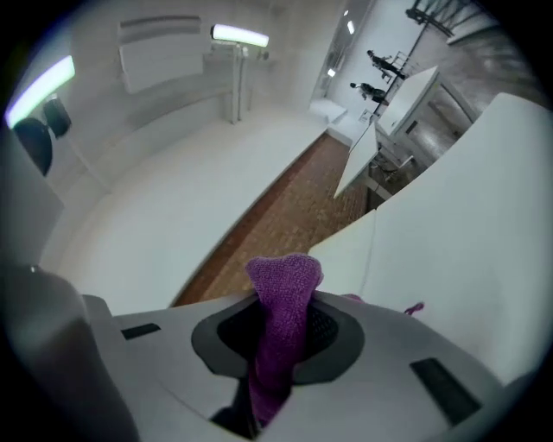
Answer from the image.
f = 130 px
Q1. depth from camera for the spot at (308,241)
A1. 136.0 centimeters.

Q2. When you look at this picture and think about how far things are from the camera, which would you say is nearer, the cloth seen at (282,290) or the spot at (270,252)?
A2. The cloth seen at (282,290).

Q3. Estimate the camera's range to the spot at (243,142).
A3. 167.8 centimeters.

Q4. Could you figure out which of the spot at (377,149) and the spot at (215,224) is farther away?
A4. The spot at (215,224).

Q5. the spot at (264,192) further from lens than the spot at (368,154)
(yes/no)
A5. Yes.

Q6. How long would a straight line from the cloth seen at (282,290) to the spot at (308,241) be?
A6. 132.2 centimeters.

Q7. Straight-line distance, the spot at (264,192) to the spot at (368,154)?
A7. 104.8 centimeters.

